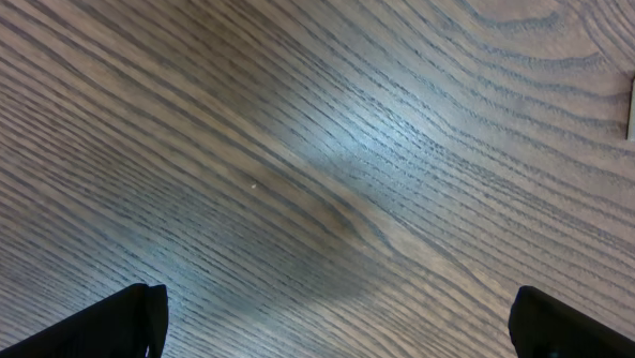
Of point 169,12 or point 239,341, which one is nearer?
point 169,12

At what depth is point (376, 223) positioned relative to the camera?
0.165 m

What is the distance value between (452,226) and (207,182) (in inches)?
4.65

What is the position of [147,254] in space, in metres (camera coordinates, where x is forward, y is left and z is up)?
(0.156, 0.076, -0.034)

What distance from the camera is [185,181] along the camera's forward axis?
152 millimetres

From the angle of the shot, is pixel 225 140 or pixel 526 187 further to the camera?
pixel 526 187

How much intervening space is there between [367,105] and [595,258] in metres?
0.153

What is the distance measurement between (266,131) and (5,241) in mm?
119

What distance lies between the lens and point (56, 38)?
137mm

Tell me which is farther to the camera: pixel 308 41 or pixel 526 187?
pixel 526 187

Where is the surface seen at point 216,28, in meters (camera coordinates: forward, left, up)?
(0.143, 0.041, 0.061)

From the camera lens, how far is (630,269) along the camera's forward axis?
0.614 ft

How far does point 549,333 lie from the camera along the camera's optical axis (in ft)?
0.247

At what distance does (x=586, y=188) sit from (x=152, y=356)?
0.674 feet

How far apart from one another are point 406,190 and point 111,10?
0.474 feet

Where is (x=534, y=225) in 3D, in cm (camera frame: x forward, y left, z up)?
(17.5, -11.2, -2.4)

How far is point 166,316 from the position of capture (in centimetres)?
10.0

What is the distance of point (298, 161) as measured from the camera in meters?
0.156

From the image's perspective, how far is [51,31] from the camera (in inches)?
5.37

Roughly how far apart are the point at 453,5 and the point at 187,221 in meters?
0.151

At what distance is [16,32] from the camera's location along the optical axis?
5.33 inches
